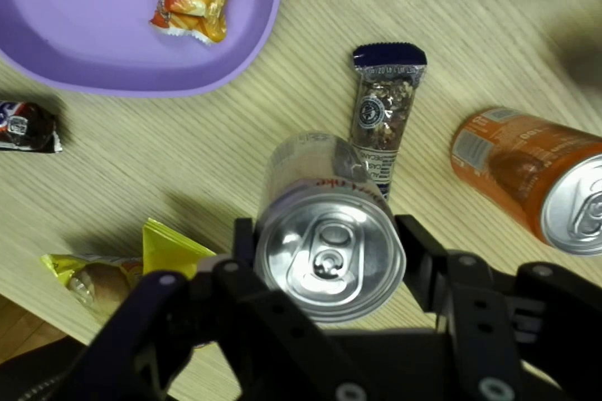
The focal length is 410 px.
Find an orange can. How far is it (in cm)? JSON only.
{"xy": [524, 167], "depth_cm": 20.8}
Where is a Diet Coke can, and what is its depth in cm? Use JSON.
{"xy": [329, 257], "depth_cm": 14.7}
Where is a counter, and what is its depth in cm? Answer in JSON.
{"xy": [111, 184], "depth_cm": 30.4}
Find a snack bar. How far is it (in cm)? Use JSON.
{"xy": [385, 114], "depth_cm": 25.8}
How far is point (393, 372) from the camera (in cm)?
8.1
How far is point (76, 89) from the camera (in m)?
0.25
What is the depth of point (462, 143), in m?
0.27
